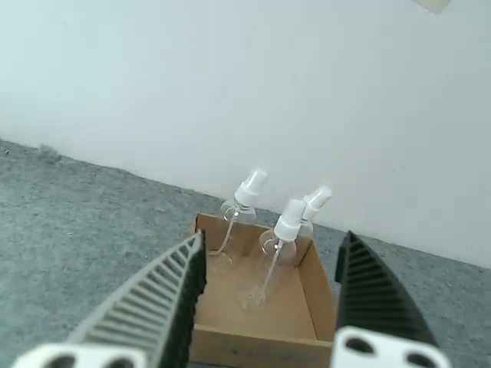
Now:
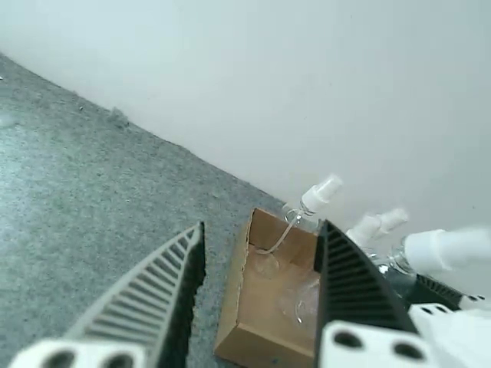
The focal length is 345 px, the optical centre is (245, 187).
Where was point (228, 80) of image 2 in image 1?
[151, 96]
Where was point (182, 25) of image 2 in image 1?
[93, 52]
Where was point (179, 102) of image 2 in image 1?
[108, 126]
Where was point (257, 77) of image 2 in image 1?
[178, 88]
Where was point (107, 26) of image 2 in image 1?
[19, 65]
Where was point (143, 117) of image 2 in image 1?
[76, 147]
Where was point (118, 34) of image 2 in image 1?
[32, 72]
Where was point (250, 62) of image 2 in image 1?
[168, 75]
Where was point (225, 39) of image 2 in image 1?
[138, 58]
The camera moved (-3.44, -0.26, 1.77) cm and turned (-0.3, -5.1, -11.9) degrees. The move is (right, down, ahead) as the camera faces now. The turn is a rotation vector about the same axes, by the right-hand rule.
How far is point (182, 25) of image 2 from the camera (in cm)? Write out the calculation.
In image 1: (93, 52)
Lens distortion: small
Without the rotation = (93, 52) rotated by (0.3, 5.1, 11.9) degrees = (158, 30)
Parallax in x = 158 - 182 = -24 px
Pixels from centre = 158 - 245 = -87 px
Depth = (focal length × move right - pixels from centre × move ahead) / parallax = (345 × (-3.44) - (-87) × 1.77) / (-24) = (-1186.8 - (-153.99)) / (-24) = -1032.81 / (-24) = 43.0 cm
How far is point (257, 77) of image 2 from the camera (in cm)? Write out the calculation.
In image 1: (178, 88)
Lens distortion: small
Without the rotation = (178, 88) rotated by (0.3, 5.1, 11.9) degrees = (231, 79)
Parallax in x = 231 - 257 = -26 px
Pixels from centre = 231 - 245 = -14 px
Depth = (focal length × move right - pixels from centre × move ahead) / parallax = (345 × (-3.44) - (-14) × 1.77) / (-26) = (-1186.8 - (-24.78)) / (-26) = -1162.02 / (-26) = 44.7 cm
